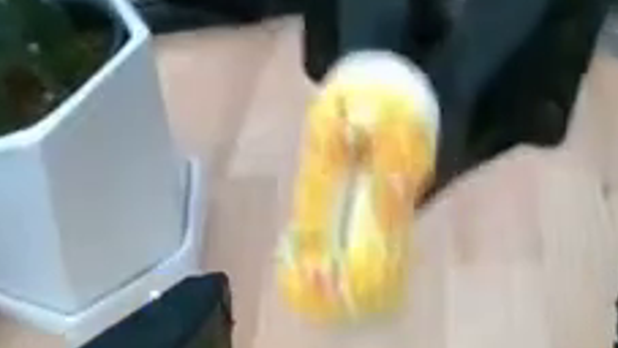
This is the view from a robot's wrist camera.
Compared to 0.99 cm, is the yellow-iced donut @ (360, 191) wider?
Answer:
Yep.
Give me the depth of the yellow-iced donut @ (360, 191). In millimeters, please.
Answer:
I'd estimate 162 mm.
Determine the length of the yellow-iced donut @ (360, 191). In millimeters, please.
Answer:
close to 55 mm
